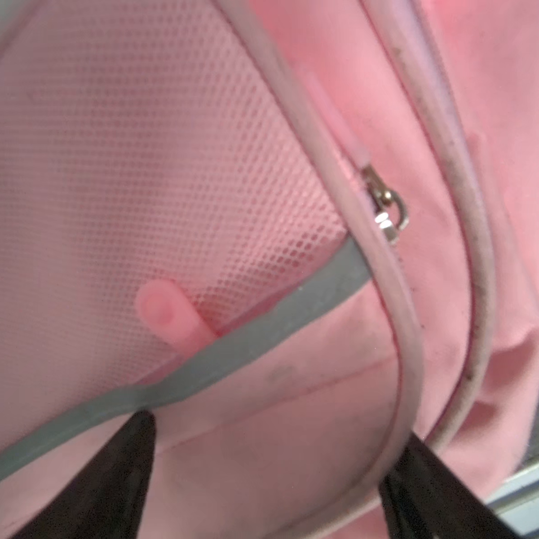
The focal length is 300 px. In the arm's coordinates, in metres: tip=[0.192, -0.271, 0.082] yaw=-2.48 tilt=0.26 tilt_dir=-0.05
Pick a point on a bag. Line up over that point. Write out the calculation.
Bag: at (169, 133)
Where the gripper would land: (256, 427)
Offset right in the image ≈ -0.020 m
Offset up in the image ≈ 0.082 m
Image right, in the arm's axes = (cos(yaw), sin(yaw)) = (cos(-2.48), sin(-2.48)) = (-0.789, -0.614)
Image up, in the arm's axes = (-sin(yaw), cos(yaw)) = (0.614, -0.789)
Move = offset right * image right + offset up * image up = -0.020 * (-0.789, -0.614) + 0.082 * (0.614, -0.789) = (0.066, -0.052) m
New position = tip + move = (0.192, -0.271) + (0.066, -0.052) = (0.258, -0.323) m
Length of the move = sqrt(0.066^2 + (-0.052)^2) = 0.084 m
Lined up already (within 0.02 m)? 0.084 >= 0.02, so no
